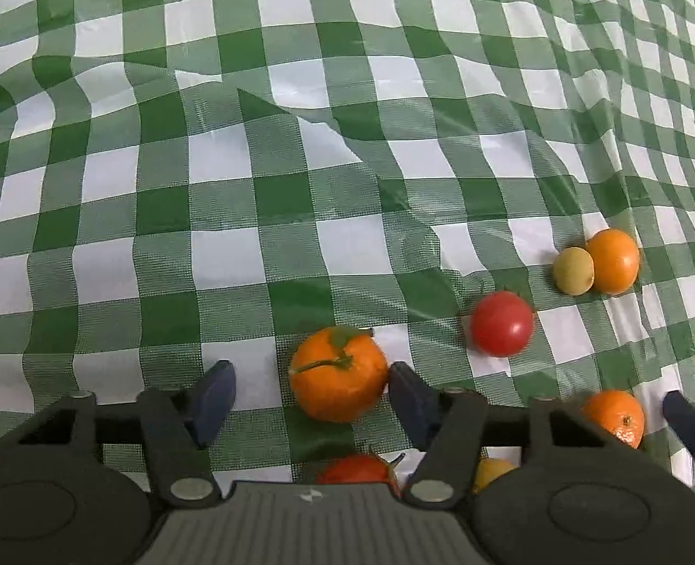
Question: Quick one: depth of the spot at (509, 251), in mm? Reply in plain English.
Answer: In camera coordinates, the spot at (509, 251) has a depth of 216 millimeters.

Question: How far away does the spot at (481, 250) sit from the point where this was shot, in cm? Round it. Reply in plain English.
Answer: From where the picture was taken, the spot at (481, 250) is about 21 centimeters away.

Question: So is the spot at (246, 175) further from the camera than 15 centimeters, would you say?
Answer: yep

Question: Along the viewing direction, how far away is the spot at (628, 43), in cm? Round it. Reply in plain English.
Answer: In camera coordinates, the spot at (628, 43) has a depth of 26 centimeters.

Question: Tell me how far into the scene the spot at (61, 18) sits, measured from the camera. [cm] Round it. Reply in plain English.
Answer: The distance between the lens and the spot at (61, 18) is 17 centimeters.

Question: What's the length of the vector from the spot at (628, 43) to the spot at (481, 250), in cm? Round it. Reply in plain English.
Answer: The straight-line distance between the spot at (628, 43) and the spot at (481, 250) is 28 centimeters.

